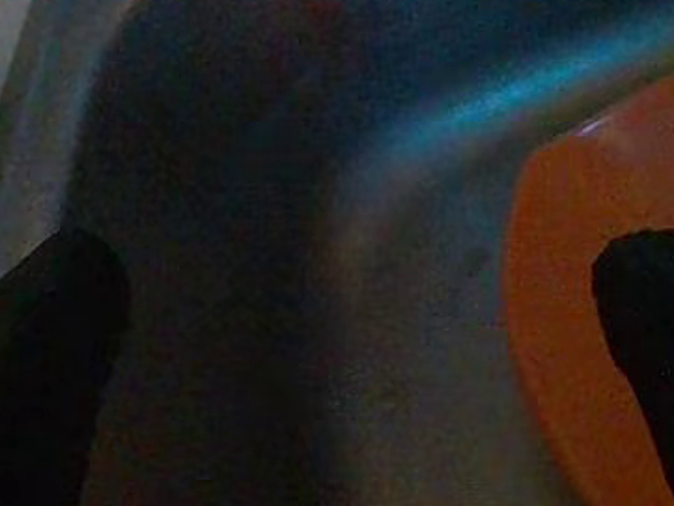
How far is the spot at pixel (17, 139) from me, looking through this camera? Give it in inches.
9.4 in

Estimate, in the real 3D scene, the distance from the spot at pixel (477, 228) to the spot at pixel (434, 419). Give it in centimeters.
9.1 cm

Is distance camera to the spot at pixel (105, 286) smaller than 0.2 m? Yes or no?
yes

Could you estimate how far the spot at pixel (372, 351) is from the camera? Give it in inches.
12.8 in

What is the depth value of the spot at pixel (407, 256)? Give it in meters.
0.349 m

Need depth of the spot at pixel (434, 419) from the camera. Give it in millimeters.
306 mm

